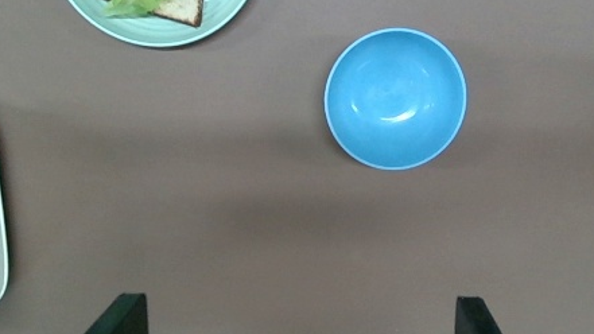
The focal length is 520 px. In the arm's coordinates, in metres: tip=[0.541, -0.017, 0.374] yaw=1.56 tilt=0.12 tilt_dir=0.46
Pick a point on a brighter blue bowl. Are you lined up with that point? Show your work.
Brighter blue bowl: at (396, 90)
Going straight down, the gripper lands at: (307, 101)
Error right in the picture ~ 0.091 m
Error up in the picture ~ 0.010 m
Picture right, in the arm's axes = (cos(yaw), sin(yaw)) = (cos(1.56), sin(1.56)) = (0.011, 1.000)
Picture up, in the arm's axes = (-sin(yaw), cos(yaw)) = (-1.000, 0.011)
Move = error right * picture right + error up * picture up = 0.091 * (0.011, 1.000) + 0.010 * (-1.000, 0.011) = (-0.009, 0.091) m
Goal = tip + move = (0.541, -0.017) + (-0.009, 0.091) = (0.532, 0.074) m
Distance to move = sqrt((-0.009)**2 + 0.091**2) = 0.091 m
Lined up (within 0.02 m)? 0.091 >= 0.02, so no
